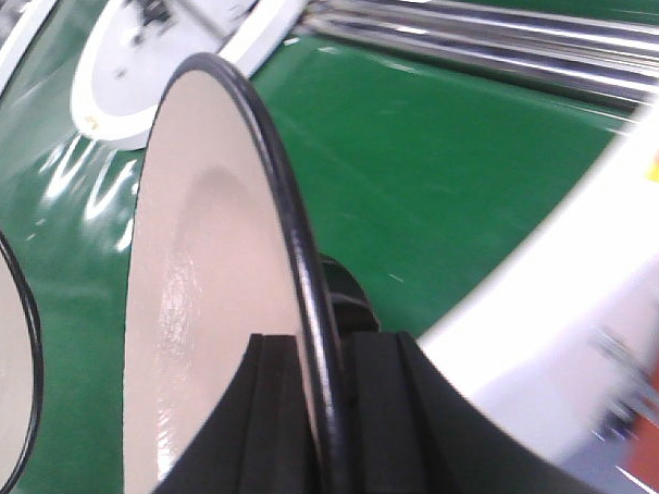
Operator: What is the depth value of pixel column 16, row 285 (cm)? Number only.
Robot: 31.9
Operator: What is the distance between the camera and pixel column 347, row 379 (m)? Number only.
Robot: 0.095
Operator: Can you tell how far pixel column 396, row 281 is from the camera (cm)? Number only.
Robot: 46.4
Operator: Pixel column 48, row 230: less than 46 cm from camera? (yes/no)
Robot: No.
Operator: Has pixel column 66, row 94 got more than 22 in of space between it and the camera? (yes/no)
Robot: Yes.
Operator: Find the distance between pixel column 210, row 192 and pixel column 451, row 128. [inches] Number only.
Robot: 14.4
